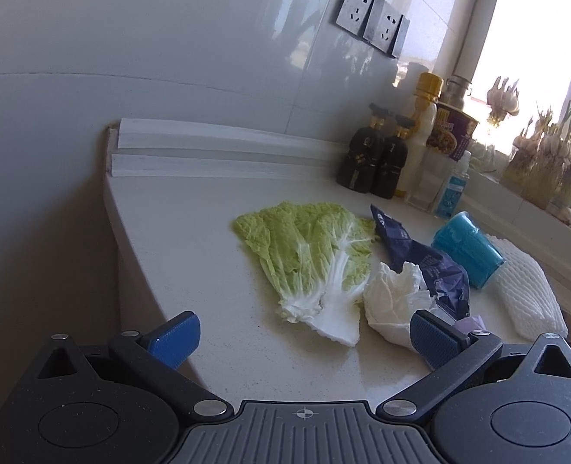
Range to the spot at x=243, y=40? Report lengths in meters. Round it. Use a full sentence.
The distance between the lens and the spot at x=243, y=40 is 0.36 meters.
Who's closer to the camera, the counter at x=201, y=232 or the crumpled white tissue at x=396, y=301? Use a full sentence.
Looking at the counter at x=201, y=232 and the crumpled white tissue at x=396, y=301, the camera sits closer to the crumpled white tissue.
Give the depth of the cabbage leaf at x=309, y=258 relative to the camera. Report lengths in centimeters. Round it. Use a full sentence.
The cabbage leaf at x=309, y=258 has a depth from the camera of 28 centimeters.
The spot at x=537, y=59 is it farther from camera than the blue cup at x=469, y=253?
Yes
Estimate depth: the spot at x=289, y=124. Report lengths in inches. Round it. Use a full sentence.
From the lens, the spot at x=289, y=124 is about 19 inches away.
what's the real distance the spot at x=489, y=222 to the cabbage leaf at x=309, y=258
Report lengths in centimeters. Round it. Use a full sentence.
Taking depth into account, the spot at x=489, y=222 and the cabbage leaf at x=309, y=258 are 44 centimeters apart.
